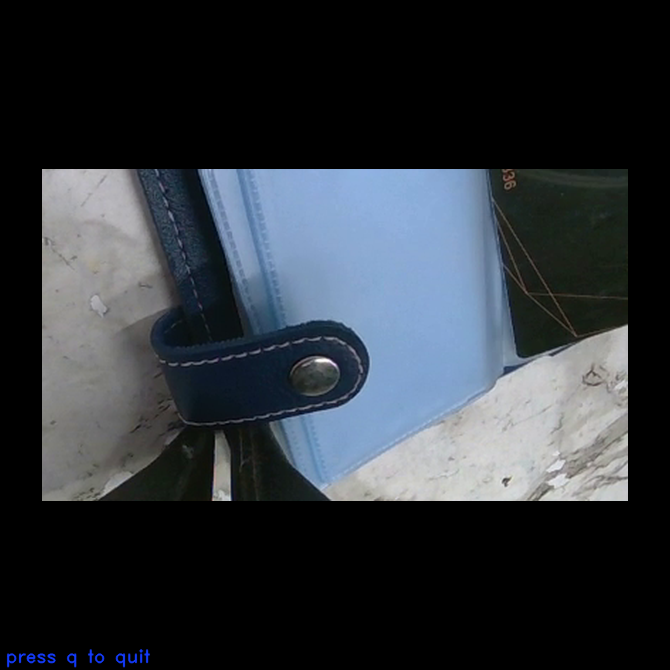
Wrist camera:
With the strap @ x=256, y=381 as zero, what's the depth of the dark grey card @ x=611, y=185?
1.3 inches
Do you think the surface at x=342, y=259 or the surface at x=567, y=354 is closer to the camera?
The surface at x=342, y=259
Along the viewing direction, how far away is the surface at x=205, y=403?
4.7 inches
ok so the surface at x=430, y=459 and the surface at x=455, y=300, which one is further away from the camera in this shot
The surface at x=430, y=459
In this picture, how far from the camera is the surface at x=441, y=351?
6.4 inches
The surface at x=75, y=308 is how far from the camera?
4.6 inches
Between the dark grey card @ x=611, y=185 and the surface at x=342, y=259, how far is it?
2.7 inches
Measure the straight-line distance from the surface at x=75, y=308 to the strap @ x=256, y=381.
1.5 inches
